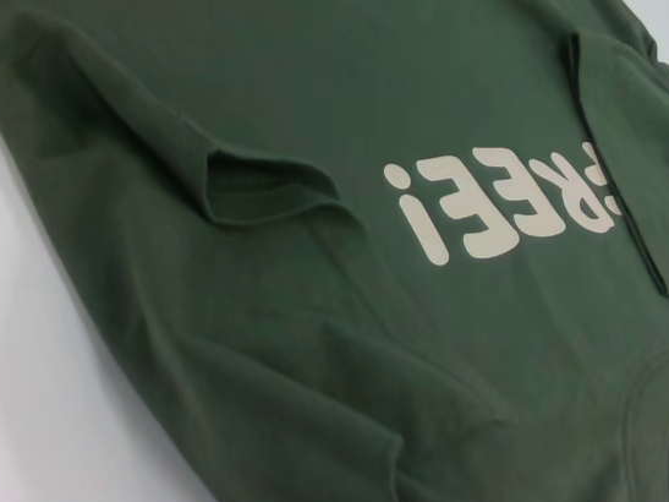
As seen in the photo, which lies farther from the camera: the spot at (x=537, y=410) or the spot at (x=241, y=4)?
the spot at (x=241, y=4)
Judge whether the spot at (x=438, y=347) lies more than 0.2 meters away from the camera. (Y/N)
Y
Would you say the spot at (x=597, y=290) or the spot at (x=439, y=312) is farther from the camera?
the spot at (x=597, y=290)
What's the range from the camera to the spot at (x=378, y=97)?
0.345 meters
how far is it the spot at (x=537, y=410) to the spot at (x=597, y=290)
0.087 meters
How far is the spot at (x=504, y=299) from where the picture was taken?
0.304 meters
